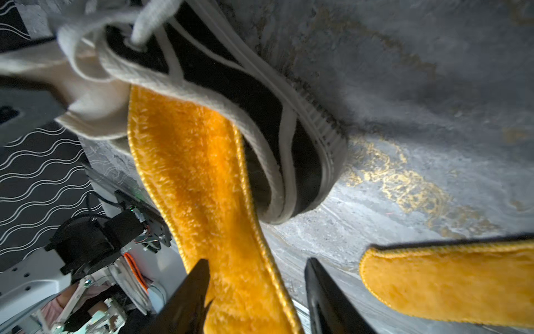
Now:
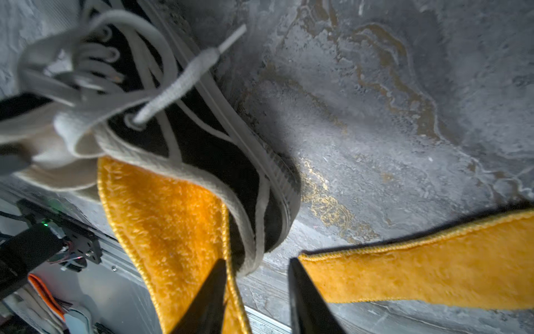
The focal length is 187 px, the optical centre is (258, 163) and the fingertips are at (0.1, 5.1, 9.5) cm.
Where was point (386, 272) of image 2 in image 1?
[515, 283]
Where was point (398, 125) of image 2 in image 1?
out of view
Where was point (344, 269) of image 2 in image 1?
[436, 272]
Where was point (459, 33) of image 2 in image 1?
out of view
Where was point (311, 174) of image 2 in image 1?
[382, 143]
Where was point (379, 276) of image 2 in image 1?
[501, 288]
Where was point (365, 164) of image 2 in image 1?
[470, 118]
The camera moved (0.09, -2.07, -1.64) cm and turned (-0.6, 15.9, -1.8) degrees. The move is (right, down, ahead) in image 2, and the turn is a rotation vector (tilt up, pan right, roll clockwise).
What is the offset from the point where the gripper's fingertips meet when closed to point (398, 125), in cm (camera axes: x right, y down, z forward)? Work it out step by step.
Same point in image 1: out of view, so can't triangulate
Depth by eye ≈ 12.7 cm
Right of the camera ≈ 9.5 cm
Down from the camera ≈ -2.4 cm
Offset = (right, down, depth) - fingertips = (9.5, -2.4, 12.7) - (0.1, 5.1, 9.5) = (9.4, -7.5, 3.2) cm
Would the fingertips close on that exact spot? no
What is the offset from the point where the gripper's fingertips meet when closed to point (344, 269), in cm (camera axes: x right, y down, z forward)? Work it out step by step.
Same point in image 1: (436, 272)
Lens distortion: small, but non-square pixels can throw off triangulation
Depth by eye ≈ 17.9 cm
Right of the camera ≈ 8.2 cm
Down from the camera ≈ 9.5 cm
Offset = (right, down, depth) - fingertips = (8.2, 9.5, 17.9) - (0.1, 5.1, 9.5) = (8.1, 4.4, 8.4) cm
Would the fingertips close on that exact spot? no
